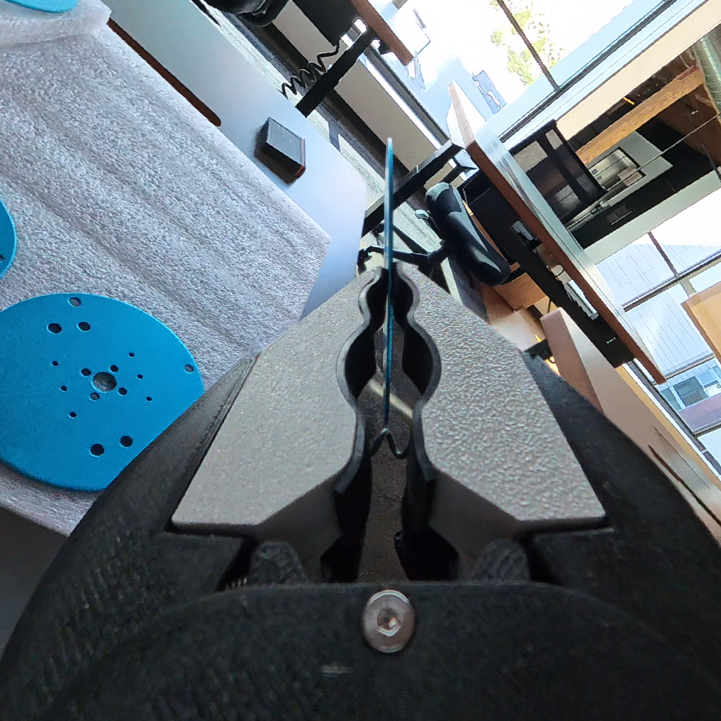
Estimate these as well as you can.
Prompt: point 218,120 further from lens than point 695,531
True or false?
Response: true

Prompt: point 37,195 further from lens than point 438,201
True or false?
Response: false

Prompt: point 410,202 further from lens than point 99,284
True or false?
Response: true

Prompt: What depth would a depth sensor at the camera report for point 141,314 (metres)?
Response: 0.206

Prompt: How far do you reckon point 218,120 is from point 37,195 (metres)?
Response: 0.193

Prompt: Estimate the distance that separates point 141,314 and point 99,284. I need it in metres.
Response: 0.020

